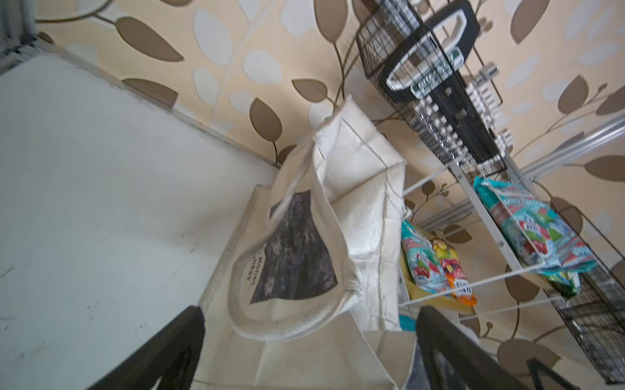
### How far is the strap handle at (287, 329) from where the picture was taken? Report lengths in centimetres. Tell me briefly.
The distance from the camera to the strap handle at (287, 329) is 16.4 centimetres.

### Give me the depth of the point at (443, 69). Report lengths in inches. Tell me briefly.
The point at (443, 69) appears at a camera distance of 12.5 inches.

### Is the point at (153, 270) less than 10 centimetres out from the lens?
No.

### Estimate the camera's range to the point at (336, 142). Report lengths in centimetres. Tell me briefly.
From the lens, the point at (336, 142) is about 37.1 centimetres away.

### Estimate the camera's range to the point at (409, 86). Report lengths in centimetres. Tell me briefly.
Looking through the camera, the point at (409, 86) is about 33.7 centimetres away.

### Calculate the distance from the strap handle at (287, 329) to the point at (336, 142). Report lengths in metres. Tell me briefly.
The distance of the strap handle at (287, 329) from the point at (336, 142) is about 0.280 metres.

